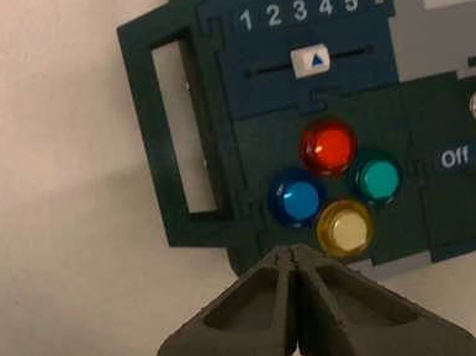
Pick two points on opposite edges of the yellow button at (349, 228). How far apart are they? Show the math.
Physical size: about 3.3 cm
Edge pixels: (316, 228), (374, 228)
Apparent size = 374 - 316 = 58 px
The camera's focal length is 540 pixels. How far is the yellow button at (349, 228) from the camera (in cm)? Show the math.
Distance from the camera = focal length * physical size / apparent size = 540 * 3.3 / 58 = 30.7 cm
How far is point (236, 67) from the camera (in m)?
0.282
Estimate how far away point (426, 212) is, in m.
0.314
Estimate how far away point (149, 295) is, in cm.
36.7
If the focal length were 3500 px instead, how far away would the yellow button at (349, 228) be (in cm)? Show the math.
Distance from the camera = focal length * physical size / apparent size = 3500 * 3.3 / 58 = 199.1 cm
